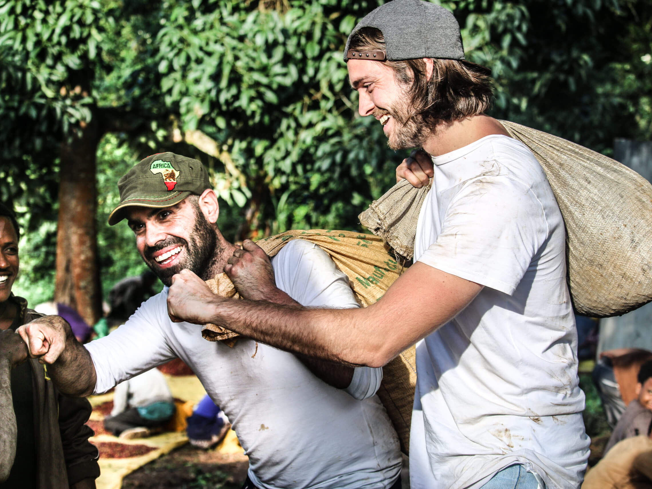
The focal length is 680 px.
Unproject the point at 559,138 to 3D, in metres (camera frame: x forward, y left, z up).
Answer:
(1.86, -0.65, 0.29)

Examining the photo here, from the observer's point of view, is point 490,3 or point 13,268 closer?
point 13,268

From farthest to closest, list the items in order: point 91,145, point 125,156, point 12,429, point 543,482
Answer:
point 125,156
point 91,145
point 12,429
point 543,482

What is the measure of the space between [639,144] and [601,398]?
9.79 feet

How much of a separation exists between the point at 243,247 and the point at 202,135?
510 centimetres

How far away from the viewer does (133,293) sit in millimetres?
10572

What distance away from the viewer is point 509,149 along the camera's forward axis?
5.43 ft

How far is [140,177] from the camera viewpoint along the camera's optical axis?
2420 mm

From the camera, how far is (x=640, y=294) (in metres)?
1.75

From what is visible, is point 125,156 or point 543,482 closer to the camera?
point 543,482

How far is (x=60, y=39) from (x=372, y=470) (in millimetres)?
4970

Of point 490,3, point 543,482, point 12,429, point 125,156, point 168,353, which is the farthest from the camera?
point 125,156

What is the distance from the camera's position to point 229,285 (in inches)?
91.2

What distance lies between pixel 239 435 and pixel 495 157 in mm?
1338

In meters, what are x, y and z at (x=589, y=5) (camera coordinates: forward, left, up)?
(6.37, -2.49, 2.26)

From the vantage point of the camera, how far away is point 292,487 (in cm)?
224

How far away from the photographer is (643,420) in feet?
16.5

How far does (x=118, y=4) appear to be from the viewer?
9.76 metres

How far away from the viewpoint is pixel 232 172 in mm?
6431

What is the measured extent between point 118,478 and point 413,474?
12.8ft

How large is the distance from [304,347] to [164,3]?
7.94 m

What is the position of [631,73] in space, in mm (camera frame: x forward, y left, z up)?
(10248, -4648, 2602)

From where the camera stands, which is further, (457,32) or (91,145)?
(91,145)
